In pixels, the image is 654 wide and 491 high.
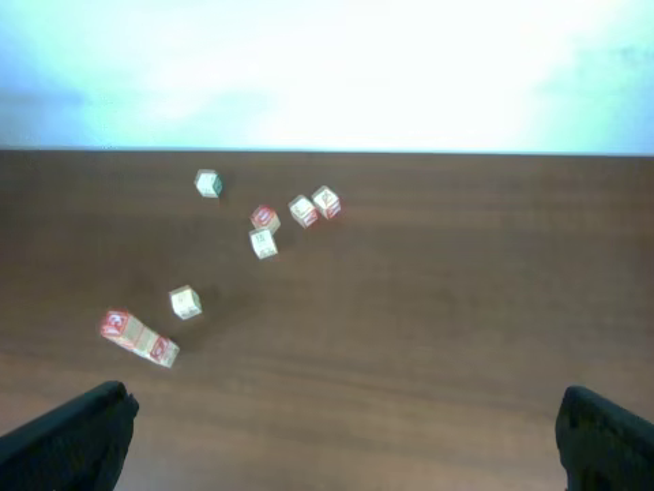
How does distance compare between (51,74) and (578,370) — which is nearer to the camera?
(578,370)

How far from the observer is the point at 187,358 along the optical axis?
2.066 ft

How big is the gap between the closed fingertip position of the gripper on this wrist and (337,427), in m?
0.493

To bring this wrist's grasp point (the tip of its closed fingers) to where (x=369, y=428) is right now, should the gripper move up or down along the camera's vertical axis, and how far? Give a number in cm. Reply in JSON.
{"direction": "down", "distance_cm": 19.1}

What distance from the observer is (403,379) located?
0.565 metres

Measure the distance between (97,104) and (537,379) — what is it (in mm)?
821

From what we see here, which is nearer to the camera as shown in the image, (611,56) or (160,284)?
(611,56)

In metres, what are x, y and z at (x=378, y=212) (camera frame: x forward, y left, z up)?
(0.705, -0.082, 0.053)

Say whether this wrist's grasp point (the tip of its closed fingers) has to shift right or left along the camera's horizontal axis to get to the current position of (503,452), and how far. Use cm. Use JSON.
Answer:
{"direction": "right", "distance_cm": 20.2}

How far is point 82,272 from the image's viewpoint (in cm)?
73.9

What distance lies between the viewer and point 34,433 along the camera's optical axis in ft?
0.231

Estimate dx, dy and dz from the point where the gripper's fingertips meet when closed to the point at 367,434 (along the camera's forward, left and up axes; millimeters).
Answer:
(444, -46, -196)

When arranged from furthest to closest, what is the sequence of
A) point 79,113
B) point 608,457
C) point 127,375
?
point 79,113, point 127,375, point 608,457

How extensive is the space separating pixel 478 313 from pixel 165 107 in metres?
0.608

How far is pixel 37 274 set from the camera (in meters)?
0.752

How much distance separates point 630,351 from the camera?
1.755 ft

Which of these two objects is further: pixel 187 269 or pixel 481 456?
pixel 187 269

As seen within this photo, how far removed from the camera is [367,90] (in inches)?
26.05

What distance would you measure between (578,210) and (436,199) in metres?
0.210

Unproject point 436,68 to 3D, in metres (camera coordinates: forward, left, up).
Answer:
(0.608, -0.153, 0.246)

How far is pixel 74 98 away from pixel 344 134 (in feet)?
1.563

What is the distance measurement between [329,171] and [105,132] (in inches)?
17.36

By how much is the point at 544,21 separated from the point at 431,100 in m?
0.180

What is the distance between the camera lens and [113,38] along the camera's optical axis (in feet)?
2.155

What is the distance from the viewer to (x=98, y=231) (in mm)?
780

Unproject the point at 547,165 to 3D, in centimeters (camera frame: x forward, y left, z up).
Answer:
(69.7, -35.5, 12.9)

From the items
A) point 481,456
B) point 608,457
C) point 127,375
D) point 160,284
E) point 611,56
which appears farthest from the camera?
point 160,284
